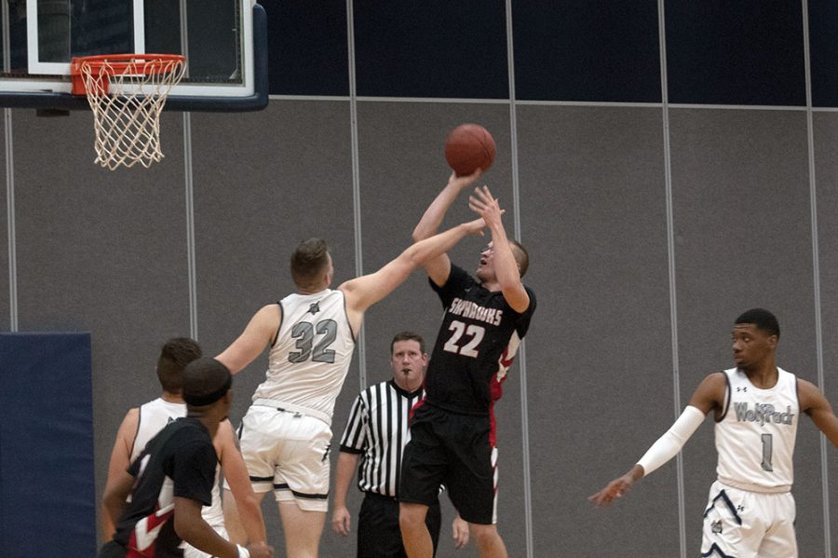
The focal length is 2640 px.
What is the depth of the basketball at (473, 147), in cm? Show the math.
Opposite edges: (467, 123), (467, 176)
Physical span ≈ 30.7 cm
Span in pixels = 176 − 123 = 53 px
Distance from the camera = focal length × physical span ÷ span in pixels = 2640 × 30.7 ÷ 53 = 1529.2 cm
